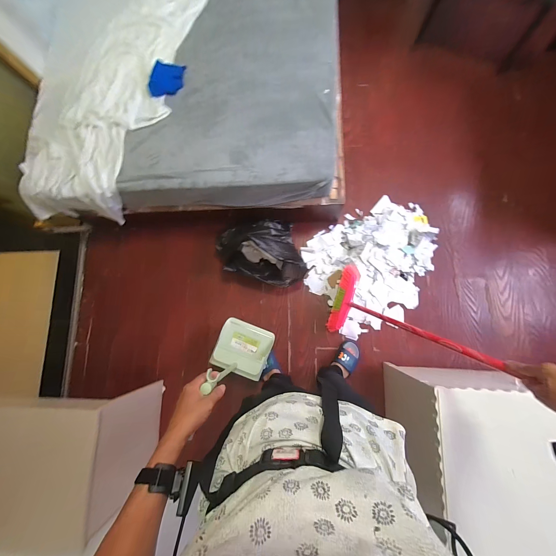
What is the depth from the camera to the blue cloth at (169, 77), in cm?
117.7
